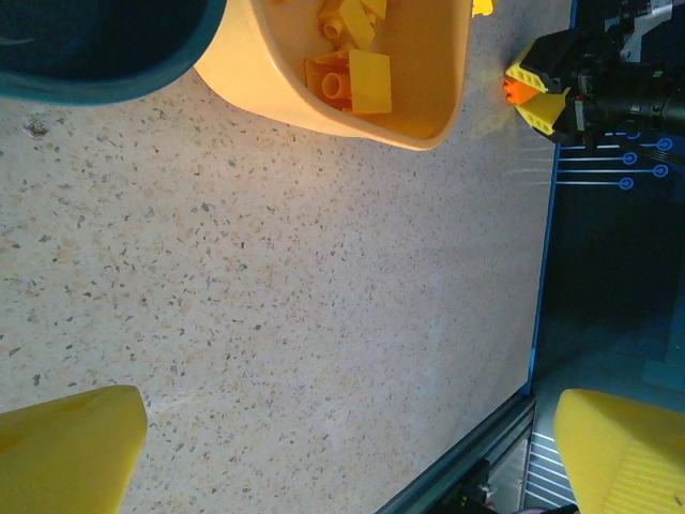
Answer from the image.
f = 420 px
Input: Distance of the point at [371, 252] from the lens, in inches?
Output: 12.1 in
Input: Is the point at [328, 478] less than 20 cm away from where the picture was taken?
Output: Nope
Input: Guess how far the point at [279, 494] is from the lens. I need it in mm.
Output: 265 mm
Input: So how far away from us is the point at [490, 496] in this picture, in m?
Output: 0.587 m
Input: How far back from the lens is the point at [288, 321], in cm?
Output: 25.2 cm
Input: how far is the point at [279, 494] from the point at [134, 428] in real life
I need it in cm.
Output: 20.8 cm
